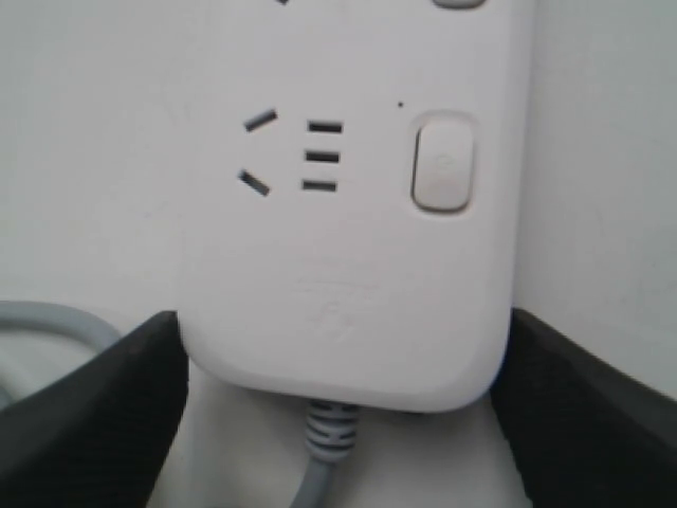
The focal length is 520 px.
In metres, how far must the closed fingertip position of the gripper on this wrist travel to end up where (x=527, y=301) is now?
0.05

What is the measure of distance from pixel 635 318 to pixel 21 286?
0.16 m

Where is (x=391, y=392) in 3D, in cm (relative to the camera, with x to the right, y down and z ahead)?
(1.0, 3.1, 9.9)

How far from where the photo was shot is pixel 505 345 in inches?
3.82

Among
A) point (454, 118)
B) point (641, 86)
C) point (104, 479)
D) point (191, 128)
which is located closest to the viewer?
point (104, 479)

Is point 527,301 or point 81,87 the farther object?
point 81,87

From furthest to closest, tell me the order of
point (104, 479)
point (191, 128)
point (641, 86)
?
point (191, 128) → point (641, 86) → point (104, 479)

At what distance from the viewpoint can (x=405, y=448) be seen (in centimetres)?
12.8

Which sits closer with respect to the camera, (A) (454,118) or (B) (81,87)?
(A) (454,118)

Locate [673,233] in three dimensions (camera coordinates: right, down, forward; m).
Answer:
(0.077, 0.001, 0.121)

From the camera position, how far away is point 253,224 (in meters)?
0.11

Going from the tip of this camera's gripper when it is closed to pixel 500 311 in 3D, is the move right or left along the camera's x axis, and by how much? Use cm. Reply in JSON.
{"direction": "right", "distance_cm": 2.9}

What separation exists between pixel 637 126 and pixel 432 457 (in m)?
0.09

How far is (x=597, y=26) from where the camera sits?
0.13 meters

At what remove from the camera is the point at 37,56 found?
0.513ft

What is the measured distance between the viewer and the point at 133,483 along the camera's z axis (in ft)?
0.24

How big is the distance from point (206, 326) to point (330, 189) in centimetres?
3.8

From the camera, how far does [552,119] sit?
0.419 ft

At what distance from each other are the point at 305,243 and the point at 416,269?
22 millimetres

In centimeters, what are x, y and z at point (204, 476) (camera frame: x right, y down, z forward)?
(-3.4, 6.4, 13.7)

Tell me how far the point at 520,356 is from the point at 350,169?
1.84 inches

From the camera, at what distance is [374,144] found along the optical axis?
0.338 ft

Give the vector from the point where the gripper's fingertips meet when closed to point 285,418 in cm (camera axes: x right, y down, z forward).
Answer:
(-1.5, 1.6, 1.5)

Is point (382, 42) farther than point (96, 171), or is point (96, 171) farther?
point (96, 171)

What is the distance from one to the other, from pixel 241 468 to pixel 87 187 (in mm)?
88

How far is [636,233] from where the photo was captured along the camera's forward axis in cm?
12.2

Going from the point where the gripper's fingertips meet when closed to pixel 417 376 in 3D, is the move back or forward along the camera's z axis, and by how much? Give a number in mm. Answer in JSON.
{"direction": "back", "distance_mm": 21}
